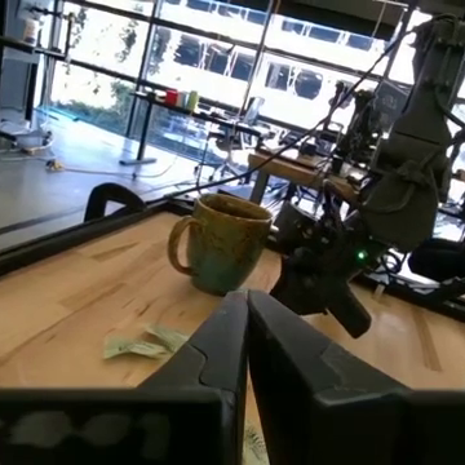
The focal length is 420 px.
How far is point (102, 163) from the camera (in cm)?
446.6
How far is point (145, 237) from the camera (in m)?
0.667
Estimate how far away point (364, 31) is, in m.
3.995
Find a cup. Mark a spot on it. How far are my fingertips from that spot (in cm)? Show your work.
Where the fingertips would meet: pixel (250, 310), depth ≈ 11.0 cm
Cup: pixel (227, 224), depth ≈ 49.8 cm
Ahead = object depth - fingertip depth = 49.8 - 11.0 = 38.8 cm
Right of the fingertips ≈ 0.9 cm
Down from the fingertips ≈ -3.4 cm
Distance = √(ahead² + right² + down²) = √(38.8² + 0.9² + (-3.4)²) = 39.0 cm
